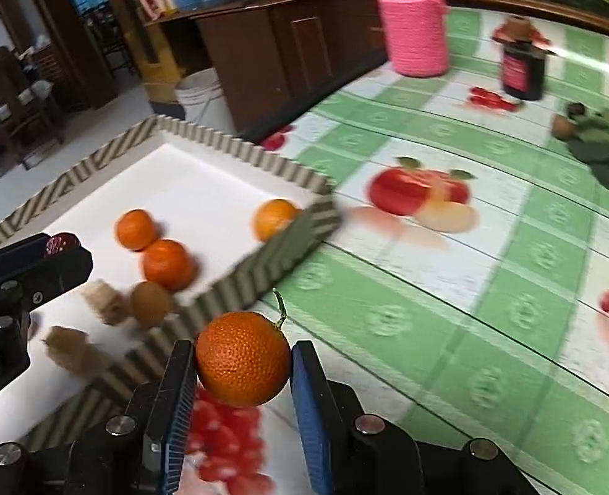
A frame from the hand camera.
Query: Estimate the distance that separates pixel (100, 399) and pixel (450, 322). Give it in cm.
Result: 18.8
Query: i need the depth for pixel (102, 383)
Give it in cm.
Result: 15.5
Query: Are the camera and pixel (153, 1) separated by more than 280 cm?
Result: no
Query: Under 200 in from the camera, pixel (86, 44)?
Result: yes
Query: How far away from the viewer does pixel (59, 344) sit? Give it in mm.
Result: 182
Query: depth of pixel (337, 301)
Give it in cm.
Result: 22.1
